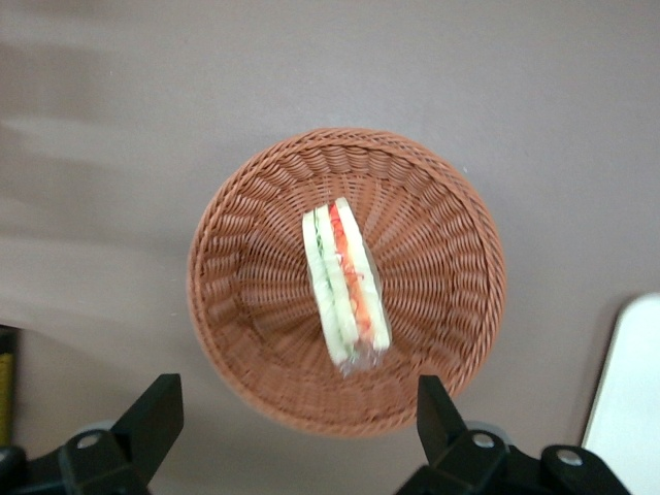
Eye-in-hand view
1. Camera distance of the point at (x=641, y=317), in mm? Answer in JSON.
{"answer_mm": 413}
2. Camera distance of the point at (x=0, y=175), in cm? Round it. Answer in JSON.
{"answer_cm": 42}
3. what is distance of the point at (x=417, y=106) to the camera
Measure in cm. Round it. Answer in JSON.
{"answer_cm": 39}
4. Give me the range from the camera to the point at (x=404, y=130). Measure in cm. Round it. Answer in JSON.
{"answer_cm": 40}
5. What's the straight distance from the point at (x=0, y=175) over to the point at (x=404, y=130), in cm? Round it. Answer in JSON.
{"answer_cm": 42}
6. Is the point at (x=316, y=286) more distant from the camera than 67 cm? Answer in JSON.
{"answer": false}
